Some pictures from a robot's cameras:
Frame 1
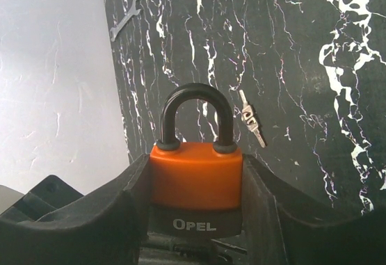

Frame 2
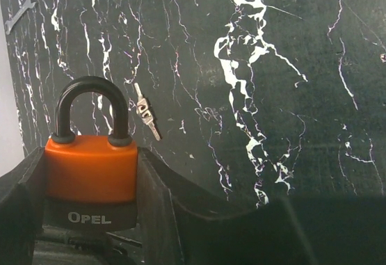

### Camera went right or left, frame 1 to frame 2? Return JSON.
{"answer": "right"}

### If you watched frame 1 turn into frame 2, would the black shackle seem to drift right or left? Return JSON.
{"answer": "left"}

